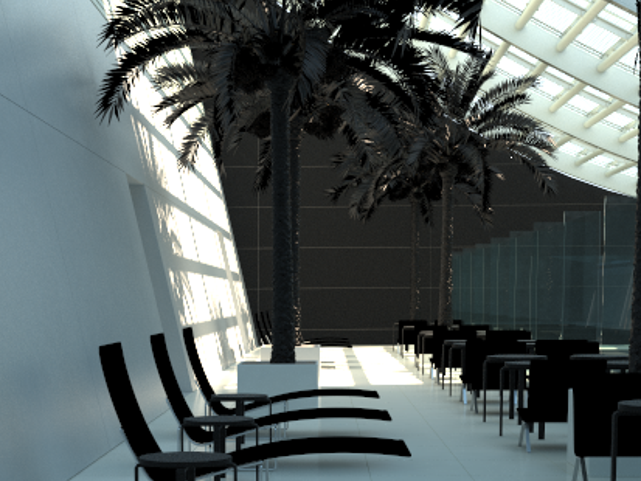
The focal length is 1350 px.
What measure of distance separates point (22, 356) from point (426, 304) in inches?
1266

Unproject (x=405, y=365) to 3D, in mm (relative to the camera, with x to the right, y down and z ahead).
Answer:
(1847, 2708, 29349)

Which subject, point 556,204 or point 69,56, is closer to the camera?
point 69,56

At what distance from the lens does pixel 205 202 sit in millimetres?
33496

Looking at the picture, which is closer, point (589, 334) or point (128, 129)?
point (589, 334)

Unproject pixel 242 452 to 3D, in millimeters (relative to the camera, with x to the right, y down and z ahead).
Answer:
(-543, 1480, 9400)

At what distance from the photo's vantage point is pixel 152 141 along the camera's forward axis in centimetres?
2409

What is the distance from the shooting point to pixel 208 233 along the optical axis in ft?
105

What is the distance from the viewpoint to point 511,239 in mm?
25215

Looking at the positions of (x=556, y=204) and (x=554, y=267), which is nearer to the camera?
(x=554, y=267)

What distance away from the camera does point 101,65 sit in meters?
19.5

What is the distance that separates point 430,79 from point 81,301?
22.8ft

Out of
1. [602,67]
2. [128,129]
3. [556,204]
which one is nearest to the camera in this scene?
[128,129]

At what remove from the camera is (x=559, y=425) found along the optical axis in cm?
1534

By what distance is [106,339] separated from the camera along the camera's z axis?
14.2 metres

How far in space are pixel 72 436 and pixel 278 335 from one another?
616 centimetres

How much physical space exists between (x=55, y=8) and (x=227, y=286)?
1831cm

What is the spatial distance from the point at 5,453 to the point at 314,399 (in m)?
7.96

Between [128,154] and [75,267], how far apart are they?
6.80 metres

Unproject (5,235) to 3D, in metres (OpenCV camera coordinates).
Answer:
(-2.48, -0.04, 10.70)

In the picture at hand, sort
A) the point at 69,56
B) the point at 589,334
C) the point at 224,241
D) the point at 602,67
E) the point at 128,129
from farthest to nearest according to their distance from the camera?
the point at 224,241
the point at 602,67
the point at 128,129
the point at 589,334
the point at 69,56

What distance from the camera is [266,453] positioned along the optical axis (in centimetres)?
894

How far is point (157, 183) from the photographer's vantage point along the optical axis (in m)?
23.2
